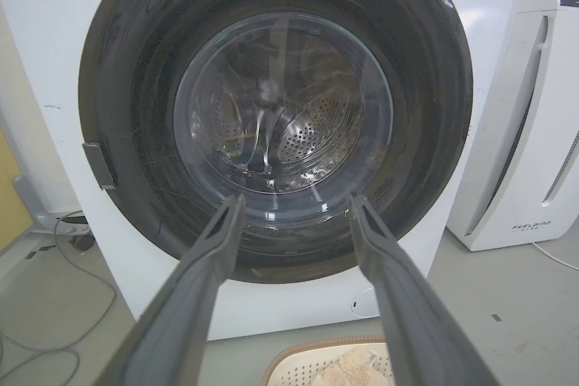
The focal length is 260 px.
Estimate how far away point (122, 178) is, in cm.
33.5
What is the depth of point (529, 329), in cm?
61.0
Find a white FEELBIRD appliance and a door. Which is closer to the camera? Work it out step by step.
White FEELBIRD appliance: pixel (540, 161), depth ≈ 65.9 cm
Door: pixel (432, 106), depth ≈ 34.8 cm
Compare the depths: 34.8 < 65.9
Closer: door
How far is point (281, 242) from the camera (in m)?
0.432
